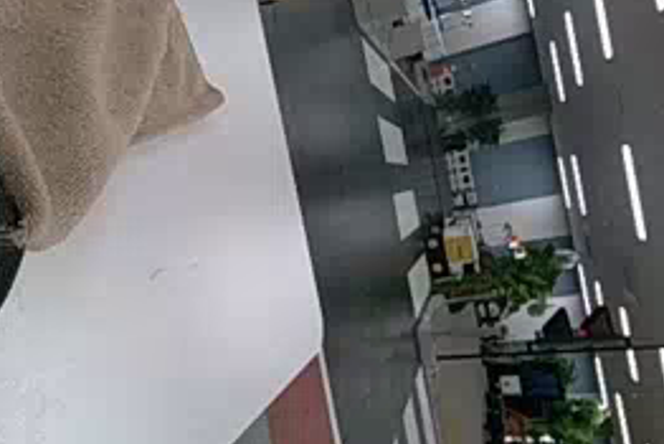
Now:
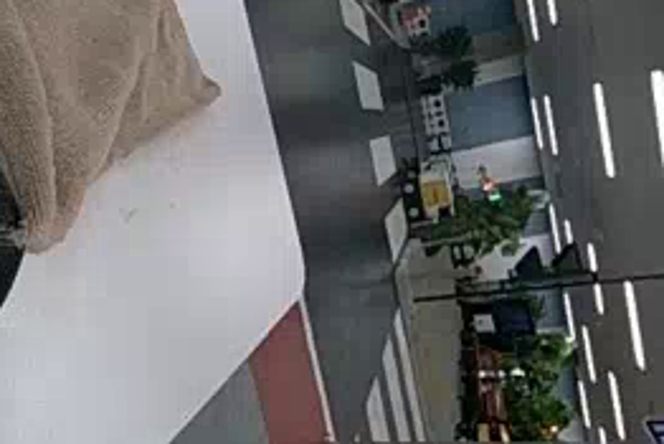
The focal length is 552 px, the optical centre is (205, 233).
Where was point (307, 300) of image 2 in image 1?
[327, 354]
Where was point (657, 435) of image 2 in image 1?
out of view
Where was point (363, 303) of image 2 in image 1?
[384, 358]
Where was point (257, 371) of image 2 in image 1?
[273, 427]
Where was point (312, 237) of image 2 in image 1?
[333, 289]
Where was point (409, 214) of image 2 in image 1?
[432, 269]
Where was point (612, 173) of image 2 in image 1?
[643, 235]
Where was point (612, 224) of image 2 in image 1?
[645, 288]
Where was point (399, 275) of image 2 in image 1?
[421, 331]
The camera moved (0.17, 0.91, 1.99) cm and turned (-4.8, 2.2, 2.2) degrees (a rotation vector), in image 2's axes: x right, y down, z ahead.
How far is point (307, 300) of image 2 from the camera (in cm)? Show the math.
Match in image 1: (327, 354)
Lens distortion: small
Without the rotation = (327, 354) rotated by (4.8, -2.2, -2.2) degrees = (307, 301)
Disparity in y = 301 - 300 = 1 px, too small to triangulate
Depth by eye ≈ 336.3 cm
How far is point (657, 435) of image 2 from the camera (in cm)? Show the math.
Match in image 1: out of view, so can't triangulate
Depth by eye ≈ 250.9 cm
